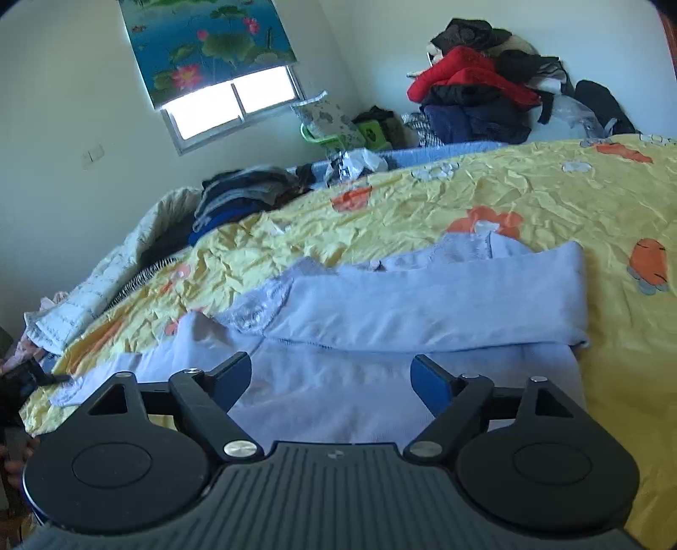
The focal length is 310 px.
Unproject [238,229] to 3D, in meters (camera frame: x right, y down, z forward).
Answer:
(-0.218, -0.123, 0.699)

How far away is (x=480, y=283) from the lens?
25.6 cm

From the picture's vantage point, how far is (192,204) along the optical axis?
3.780 ft

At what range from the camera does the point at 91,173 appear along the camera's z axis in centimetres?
150.7

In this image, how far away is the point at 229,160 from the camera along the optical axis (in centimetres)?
206.9

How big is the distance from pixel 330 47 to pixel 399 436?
3094 mm

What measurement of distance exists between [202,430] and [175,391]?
2.2 centimetres

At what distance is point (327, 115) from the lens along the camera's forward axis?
204.3 cm

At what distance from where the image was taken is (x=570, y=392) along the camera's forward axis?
0.456 feet

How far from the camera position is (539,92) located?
1.149 m

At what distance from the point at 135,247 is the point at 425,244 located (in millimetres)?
1001

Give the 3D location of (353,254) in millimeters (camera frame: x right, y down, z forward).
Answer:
(25, -38, 411)

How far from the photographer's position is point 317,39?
7.235ft

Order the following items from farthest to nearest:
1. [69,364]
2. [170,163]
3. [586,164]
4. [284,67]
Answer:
[284,67] > [170,163] > [69,364] > [586,164]

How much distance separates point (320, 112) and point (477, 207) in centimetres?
200.4

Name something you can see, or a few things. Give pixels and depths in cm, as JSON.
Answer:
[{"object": "pale blue garment", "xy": [380, 337], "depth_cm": 24.9}]

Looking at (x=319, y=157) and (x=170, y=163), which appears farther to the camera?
(x=319, y=157)

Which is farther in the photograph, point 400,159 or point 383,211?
point 400,159
